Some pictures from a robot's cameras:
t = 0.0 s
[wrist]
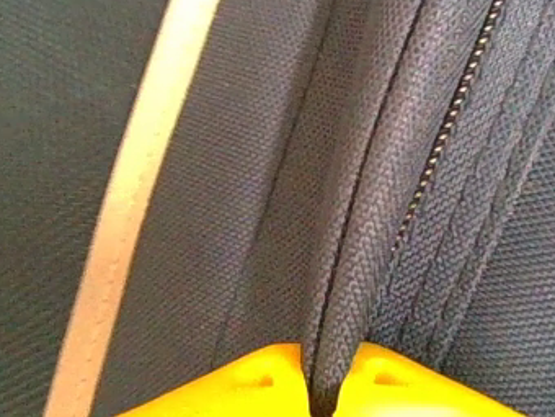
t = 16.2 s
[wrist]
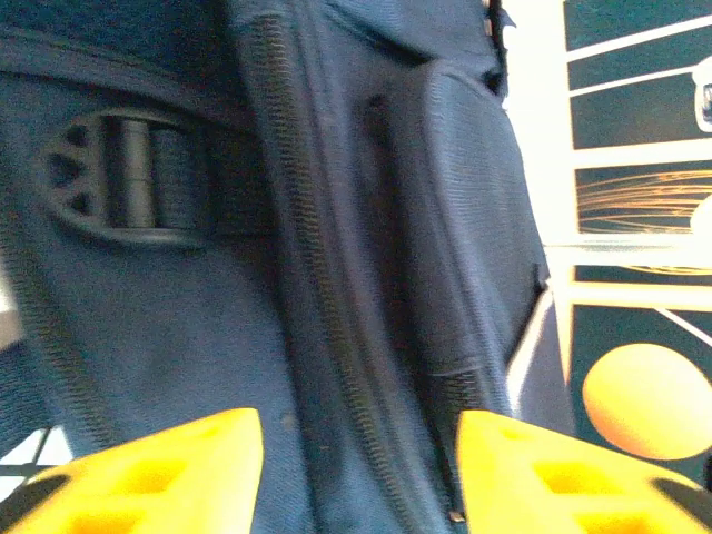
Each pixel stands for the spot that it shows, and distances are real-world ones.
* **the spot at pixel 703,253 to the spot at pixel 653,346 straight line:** 7 in
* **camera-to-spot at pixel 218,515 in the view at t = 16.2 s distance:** 3 in
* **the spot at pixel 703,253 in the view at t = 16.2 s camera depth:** 29 in
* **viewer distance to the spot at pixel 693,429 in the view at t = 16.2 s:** 26 in
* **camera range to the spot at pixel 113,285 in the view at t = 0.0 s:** 6 in
